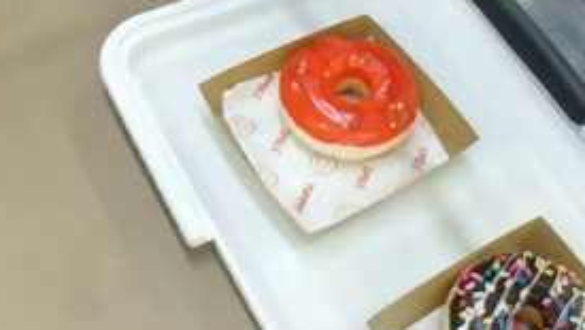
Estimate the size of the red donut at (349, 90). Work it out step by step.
True size ≈ 9.1 cm
Edge pixels: (279, 97), (418, 97)
Size in the image = 418 − 279 = 139 px
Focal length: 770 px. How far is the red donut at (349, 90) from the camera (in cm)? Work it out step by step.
Depth = focal length × true size / size in the image = 770 × 9.1 / 139 = 50.4 cm
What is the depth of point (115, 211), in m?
0.472
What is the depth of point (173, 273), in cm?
45.8
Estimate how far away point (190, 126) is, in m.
0.498
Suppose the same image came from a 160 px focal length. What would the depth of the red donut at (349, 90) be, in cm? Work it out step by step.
Depth = focal length × true size / size in the image = 160 × 9.1 / 139 = 10.5 cm
